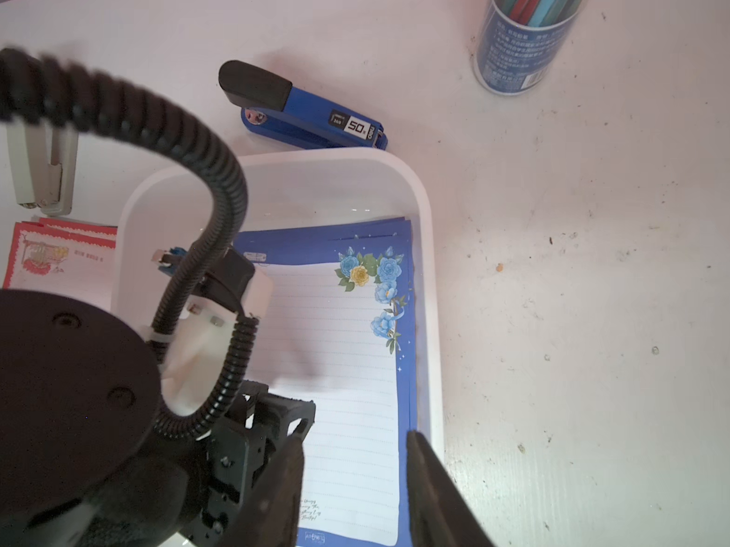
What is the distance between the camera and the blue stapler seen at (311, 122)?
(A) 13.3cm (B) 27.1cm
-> (B) 27.1cm
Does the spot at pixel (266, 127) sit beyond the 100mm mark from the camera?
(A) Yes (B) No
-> (A) Yes
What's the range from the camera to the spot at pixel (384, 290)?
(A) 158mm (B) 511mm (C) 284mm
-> (C) 284mm
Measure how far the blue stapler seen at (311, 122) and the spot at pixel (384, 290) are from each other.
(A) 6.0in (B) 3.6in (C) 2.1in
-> (A) 6.0in
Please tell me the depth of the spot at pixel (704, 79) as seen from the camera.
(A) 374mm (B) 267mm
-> (B) 267mm
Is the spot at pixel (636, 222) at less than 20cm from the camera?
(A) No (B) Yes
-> (A) No
